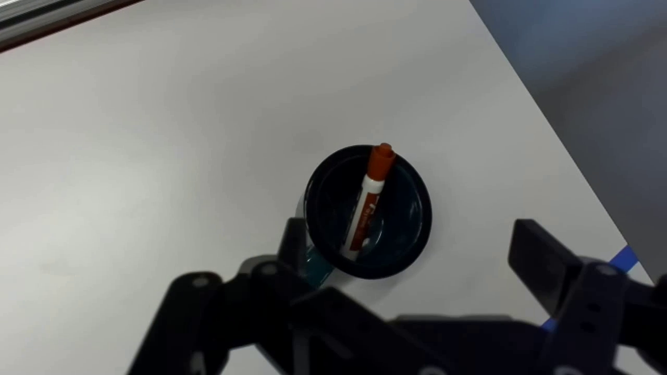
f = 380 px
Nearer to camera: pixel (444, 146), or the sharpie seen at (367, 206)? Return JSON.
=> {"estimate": "sharpie seen at (367, 206)"}
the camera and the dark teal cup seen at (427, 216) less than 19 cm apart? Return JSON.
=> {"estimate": false}
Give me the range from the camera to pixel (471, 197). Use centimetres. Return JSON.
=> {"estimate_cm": 41.8}
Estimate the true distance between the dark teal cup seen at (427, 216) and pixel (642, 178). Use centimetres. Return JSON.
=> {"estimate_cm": 100.6}
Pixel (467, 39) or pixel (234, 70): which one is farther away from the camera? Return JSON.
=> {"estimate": "pixel (467, 39)"}
